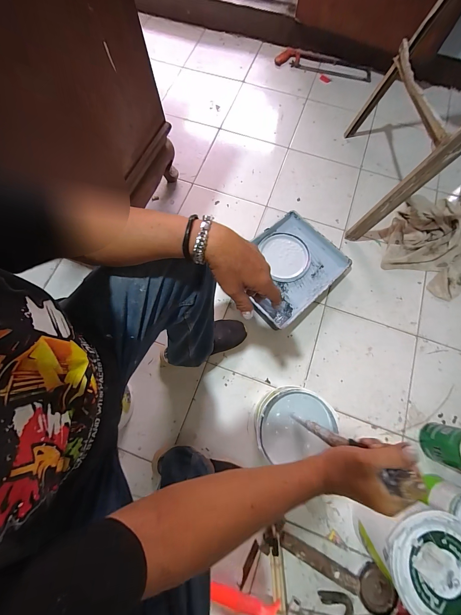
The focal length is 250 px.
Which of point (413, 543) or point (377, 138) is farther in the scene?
point (377, 138)

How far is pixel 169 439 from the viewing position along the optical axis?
745 millimetres

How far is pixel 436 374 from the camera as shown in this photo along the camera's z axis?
2.583ft

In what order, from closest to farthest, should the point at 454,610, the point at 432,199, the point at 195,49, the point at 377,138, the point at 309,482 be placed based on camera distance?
1. the point at 309,482
2. the point at 454,610
3. the point at 432,199
4. the point at 377,138
5. the point at 195,49

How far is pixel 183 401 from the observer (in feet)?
2.537

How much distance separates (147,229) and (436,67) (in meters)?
1.778

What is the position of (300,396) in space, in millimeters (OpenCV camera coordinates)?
(175, 217, 632)

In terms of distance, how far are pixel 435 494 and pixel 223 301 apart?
735 mm

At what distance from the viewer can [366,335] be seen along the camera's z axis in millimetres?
822

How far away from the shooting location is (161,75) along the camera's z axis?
119.6 cm

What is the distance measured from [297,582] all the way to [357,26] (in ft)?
6.451

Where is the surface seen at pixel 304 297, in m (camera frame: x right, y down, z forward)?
(0.246, -0.038, 0.835)

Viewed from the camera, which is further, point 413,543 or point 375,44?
point 375,44

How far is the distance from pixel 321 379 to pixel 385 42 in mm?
1452

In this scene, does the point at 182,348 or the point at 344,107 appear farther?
the point at 344,107

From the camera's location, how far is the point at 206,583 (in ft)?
1.316

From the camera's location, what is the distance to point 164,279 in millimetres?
386

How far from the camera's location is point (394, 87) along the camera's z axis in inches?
39.40

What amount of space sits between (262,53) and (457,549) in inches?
78.84

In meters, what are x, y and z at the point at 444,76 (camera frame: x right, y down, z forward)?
(1.075, -1.161, 1.194)

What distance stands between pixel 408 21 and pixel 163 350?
5.088ft

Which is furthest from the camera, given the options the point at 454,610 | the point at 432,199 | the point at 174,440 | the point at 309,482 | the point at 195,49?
the point at 195,49

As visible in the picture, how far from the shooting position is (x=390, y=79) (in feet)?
2.974
